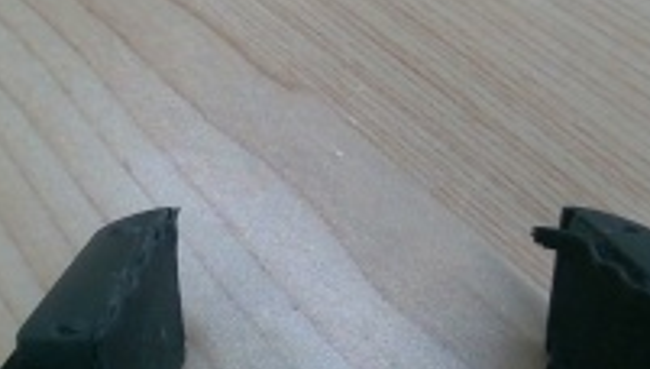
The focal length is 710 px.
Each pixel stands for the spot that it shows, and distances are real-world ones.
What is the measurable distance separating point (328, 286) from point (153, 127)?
4.5 centimetres

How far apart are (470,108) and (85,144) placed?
0.235ft

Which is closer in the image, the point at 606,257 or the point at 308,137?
the point at 606,257

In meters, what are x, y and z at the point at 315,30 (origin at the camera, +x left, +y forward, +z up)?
(0.002, 0.144, 0.031)

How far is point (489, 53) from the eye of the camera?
0.14m

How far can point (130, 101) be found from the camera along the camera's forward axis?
133 mm

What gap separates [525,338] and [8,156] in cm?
9.5

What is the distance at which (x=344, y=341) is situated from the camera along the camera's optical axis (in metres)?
0.11

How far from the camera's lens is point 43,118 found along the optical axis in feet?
0.43

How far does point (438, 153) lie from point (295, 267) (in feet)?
0.11

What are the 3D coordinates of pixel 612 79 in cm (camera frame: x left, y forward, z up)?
(-5.6, 13.8, 2.0)

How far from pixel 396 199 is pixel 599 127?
4.2 cm

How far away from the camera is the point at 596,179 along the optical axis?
0.12m

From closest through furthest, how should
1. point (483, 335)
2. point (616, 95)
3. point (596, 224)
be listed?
point (596, 224) < point (483, 335) < point (616, 95)

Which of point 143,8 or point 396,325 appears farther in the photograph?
point 143,8

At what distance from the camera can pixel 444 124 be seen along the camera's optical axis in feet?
0.43

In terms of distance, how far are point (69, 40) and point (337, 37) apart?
5.4cm

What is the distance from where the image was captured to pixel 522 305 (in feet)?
0.36

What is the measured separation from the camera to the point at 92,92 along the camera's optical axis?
135mm

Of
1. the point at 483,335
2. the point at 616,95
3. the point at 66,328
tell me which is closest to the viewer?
the point at 66,328

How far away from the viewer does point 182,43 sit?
0.14m

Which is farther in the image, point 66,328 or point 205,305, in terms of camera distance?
point 205,305

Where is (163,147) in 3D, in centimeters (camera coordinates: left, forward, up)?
(2.9, 12.8, 0.7)
